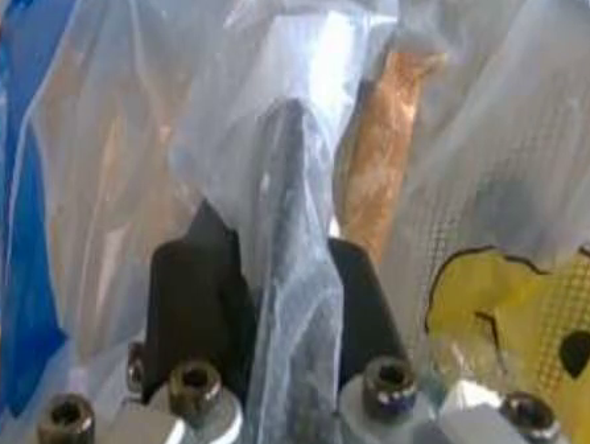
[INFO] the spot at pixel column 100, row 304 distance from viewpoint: 0.147 m
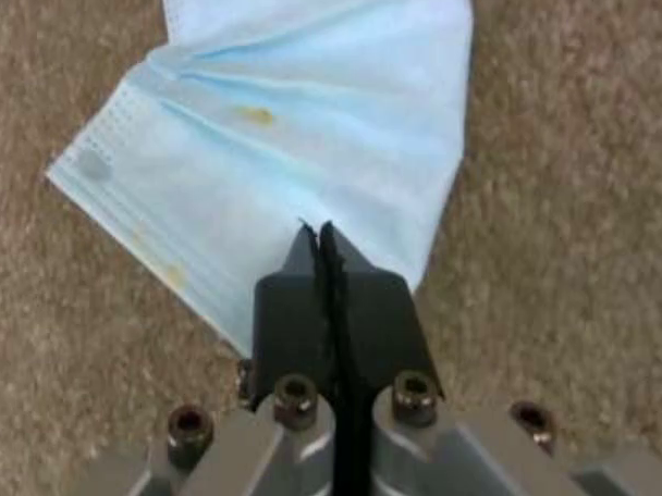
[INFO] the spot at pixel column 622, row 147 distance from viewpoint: 0.142 m
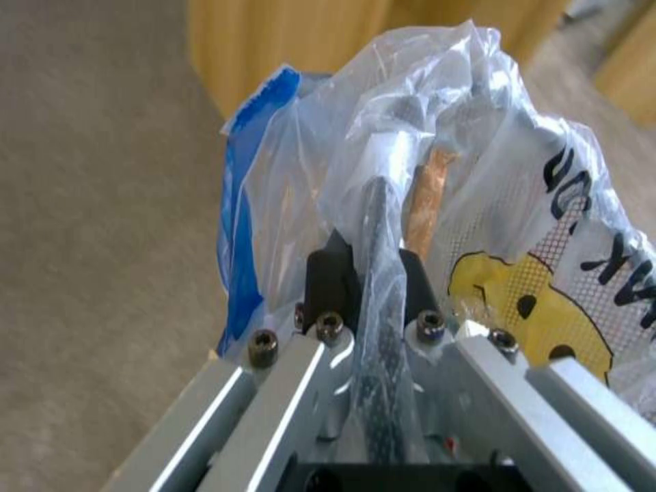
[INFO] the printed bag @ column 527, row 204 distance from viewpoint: 0.194 m
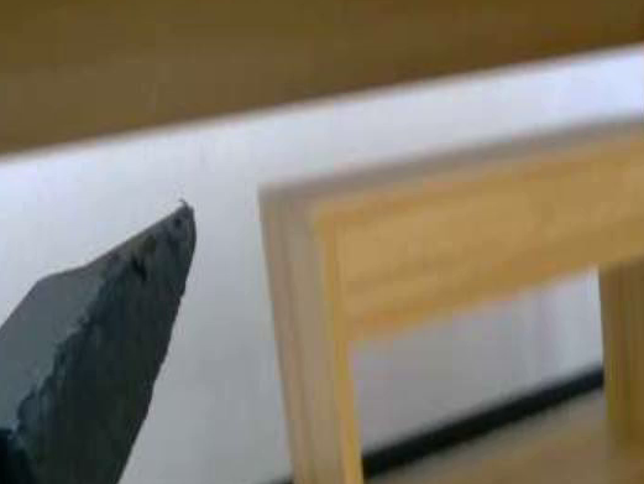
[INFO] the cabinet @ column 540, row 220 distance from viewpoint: 0.500 m
